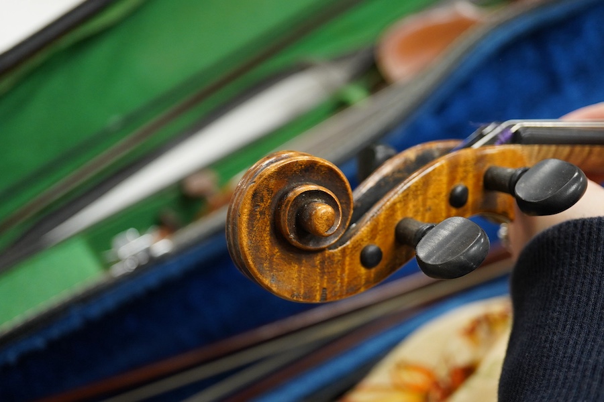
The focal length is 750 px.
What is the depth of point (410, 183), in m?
0.305
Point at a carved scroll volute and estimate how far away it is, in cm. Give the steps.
Location: (287, 218)
Opposite edges: (256, 281), (317, 158)
Apparent size = √((317 - 256)² + (281 - 158)²) = 137 px
Physical size ≈ 4.8 cm
Depth = focal length · physical size / apparent size = 750 · 4.8 / 137 = 26.3 cm
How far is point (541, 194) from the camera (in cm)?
26.5
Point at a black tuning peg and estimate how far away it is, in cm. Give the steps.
Location: (540, 185)
Opposite edges: (484, 183), (586, 188)
Apparent size = √((586 - 484)² + (188 - 183)²) = 102 px
Physical size ≈ 3.7 cm
Depth = focal length · physical size / apparent size = 750 · 3.7 / 102 = 27.2 cm
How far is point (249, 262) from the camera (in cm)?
26.4
